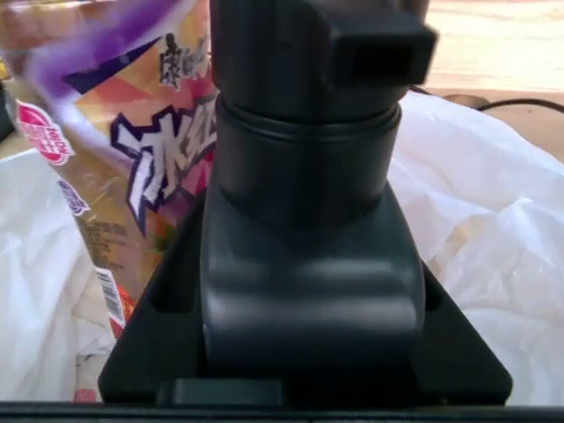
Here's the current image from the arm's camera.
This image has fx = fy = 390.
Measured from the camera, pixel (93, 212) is 120 mm away.
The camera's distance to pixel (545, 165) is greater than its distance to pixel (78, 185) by 52 mm.
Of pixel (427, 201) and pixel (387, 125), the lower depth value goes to pixel (387, 125).
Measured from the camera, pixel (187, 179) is 120 mm away.
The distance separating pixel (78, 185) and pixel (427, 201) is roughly 141 mm.
